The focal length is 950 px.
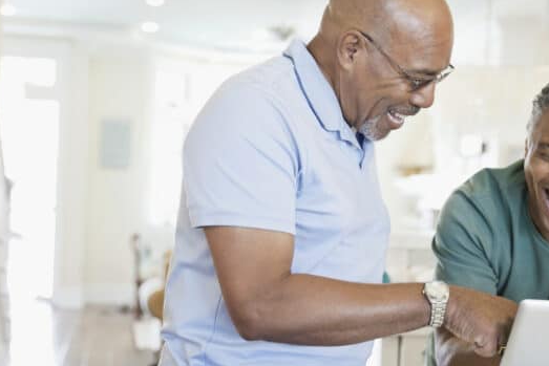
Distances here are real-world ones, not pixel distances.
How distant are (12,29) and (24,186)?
162 cm

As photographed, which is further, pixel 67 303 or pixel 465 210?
pixel 67 303

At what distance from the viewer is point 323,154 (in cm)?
131

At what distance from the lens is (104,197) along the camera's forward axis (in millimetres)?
10397

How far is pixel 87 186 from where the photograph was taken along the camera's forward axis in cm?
1037

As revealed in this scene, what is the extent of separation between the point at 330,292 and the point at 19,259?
933cm

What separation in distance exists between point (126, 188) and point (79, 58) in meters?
1.48

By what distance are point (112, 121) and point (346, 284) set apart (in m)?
9.31

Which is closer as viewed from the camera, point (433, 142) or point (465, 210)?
point (465, 210)

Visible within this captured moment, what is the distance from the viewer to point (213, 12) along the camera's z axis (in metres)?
9.05

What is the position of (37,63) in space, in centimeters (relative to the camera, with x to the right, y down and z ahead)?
(-246, -124, 1005)

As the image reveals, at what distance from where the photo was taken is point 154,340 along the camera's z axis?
760 cm

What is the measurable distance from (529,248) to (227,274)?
0.89m

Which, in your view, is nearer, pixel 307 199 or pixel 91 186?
pixel 307 199

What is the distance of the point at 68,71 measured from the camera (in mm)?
10052

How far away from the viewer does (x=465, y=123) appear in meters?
5.90

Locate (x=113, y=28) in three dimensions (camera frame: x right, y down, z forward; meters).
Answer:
(-1.65, -1.59, 9.92)

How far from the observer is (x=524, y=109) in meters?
5.68

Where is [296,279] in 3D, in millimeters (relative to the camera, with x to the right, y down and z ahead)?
(28, 122, 1205)

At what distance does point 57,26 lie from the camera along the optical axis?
9812 millimetres

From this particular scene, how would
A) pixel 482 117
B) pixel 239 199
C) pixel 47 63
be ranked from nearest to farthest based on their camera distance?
pixel 239 199, pixel 482 117, pixel 47 63

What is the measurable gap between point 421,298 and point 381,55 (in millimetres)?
341

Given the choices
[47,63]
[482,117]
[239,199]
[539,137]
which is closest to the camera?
[239,199]
